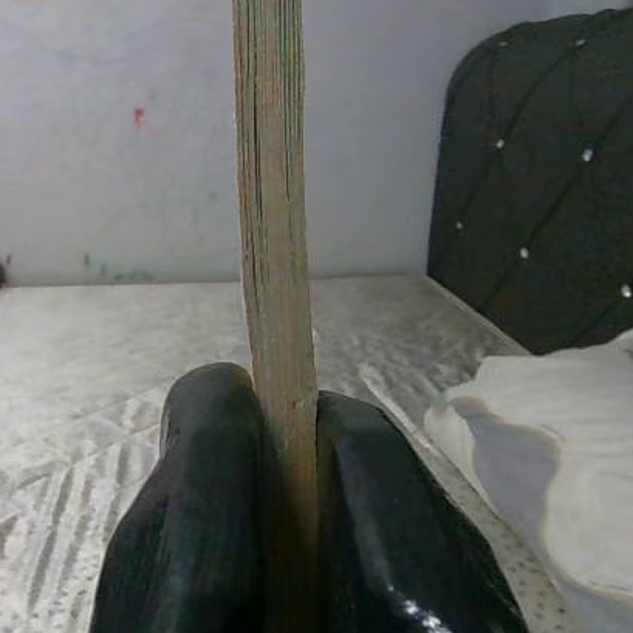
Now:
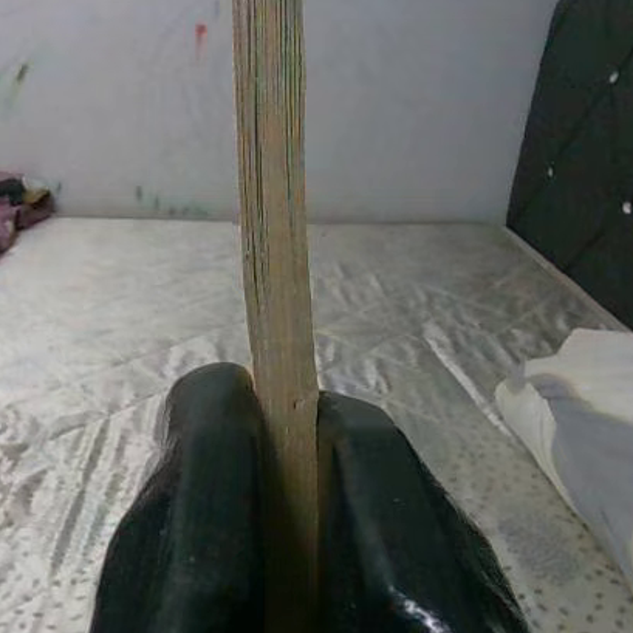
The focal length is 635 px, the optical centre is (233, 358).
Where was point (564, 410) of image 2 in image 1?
[480, 426]
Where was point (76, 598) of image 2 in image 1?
[54, 626]
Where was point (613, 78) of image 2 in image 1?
[500, 144]
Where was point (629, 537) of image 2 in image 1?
[539, 526]
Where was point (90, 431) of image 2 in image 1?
[56, 478]
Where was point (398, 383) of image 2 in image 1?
hidden
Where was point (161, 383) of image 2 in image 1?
[120, 431]
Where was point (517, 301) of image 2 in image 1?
[440, 339]
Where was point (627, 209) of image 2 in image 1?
[524, 254]
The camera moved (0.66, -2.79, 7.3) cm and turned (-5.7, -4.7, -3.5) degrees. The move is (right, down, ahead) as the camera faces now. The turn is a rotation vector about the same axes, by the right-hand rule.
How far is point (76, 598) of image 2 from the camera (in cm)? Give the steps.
Match in image 1: (54, 626)
Lens distortion: small
With the camera's turn undone = (54, 626) rotated by (5.7, 4.7, 3.5) degrees = (101, 541)
Shift in y = 541 - 598 = -57 px
Pixels from centre = 541 - 358 = 183 px
Depth = (focal length * move down - pixels from centre * move ahead) / shift = (635 * (-2.79) - 183 * 7.3) / (-57) = (-1771.65 - 1335.9) / (-57) = -3107.55 / (-57) = 54.5 cm
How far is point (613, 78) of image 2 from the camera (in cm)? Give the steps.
Match in image 1: (500, 144)
Lens distortion: small
With the camera's turn undone = (500, 144) rotated by (5.7, 4.7, 3.5) degrees = (592, 80)
Shift in x = 592 - 613 = -21 px
Pixels from centre = 592 - 233 = 359 px
Depth = (focal length * move right - pixels from centre * move ahead) / shift = (635 * 0.66 - 359 * 7.3) / (-21) = (419.1 - 2620.7) / (-21) = -2201.6 / (-21) = 104.8 cm
